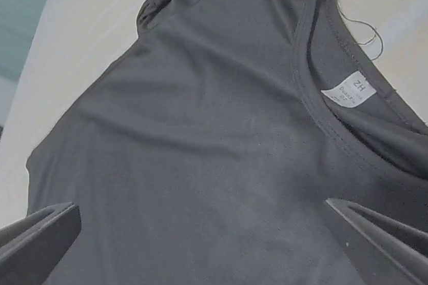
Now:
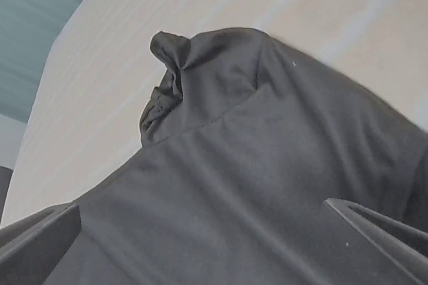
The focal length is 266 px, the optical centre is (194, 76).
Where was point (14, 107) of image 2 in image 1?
[6, 68]
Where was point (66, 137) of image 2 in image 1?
[67, 60]
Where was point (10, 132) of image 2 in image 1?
[2, 89]
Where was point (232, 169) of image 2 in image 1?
[204, 29]
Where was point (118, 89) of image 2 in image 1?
[118, 9]
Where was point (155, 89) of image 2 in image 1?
out of view
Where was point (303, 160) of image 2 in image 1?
[251, 11]
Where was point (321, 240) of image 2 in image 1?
[261, 54]
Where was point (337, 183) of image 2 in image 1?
[272, 19]
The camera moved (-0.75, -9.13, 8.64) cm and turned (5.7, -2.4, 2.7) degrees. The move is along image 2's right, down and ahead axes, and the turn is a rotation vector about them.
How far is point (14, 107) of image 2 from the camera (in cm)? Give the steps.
In image 1: (6, 68)
Lens distortion: too large to triangulate
Estimated depth ≈ 210.5 cm
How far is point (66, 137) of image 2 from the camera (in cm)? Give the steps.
In image 1: (67, 60)
Lens distortion: too large to triangulate
Estimated depth ≈ 51.2 cm
